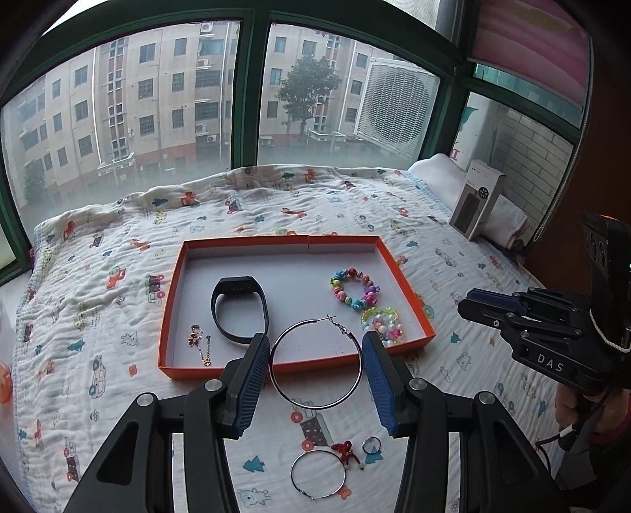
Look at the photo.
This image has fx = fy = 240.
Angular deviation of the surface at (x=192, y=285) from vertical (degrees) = 88
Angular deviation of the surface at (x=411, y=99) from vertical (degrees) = 1
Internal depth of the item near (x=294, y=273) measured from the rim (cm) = 3
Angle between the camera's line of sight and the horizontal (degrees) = 41
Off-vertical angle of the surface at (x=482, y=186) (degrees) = 2
